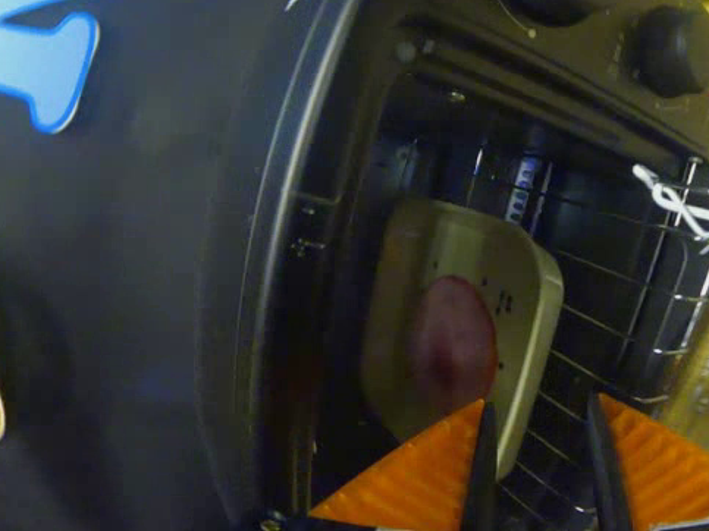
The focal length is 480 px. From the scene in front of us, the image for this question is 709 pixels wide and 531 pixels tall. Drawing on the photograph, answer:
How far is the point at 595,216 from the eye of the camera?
7.40 inches

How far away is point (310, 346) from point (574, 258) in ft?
0.468

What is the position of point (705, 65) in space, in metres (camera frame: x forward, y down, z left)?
(0.111, -0.077, -0.114)

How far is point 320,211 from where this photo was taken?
10.2cm

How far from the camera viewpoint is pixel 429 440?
12.3 centimetres

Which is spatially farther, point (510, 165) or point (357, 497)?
point (510, 165)

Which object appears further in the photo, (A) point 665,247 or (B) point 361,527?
(A) point 665,247

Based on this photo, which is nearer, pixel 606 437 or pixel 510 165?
pixel 606 437

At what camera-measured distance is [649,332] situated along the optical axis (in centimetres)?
15.4

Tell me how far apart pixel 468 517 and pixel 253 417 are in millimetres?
58

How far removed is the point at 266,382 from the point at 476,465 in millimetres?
56

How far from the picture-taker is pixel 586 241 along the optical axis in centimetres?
19.3

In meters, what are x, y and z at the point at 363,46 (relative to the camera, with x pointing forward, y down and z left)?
(0.091, -0.052, 0.001)

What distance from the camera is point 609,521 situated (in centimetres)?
7.2

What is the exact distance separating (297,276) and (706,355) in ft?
0.592

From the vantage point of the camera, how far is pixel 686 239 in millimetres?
137

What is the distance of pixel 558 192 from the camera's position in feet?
0.691
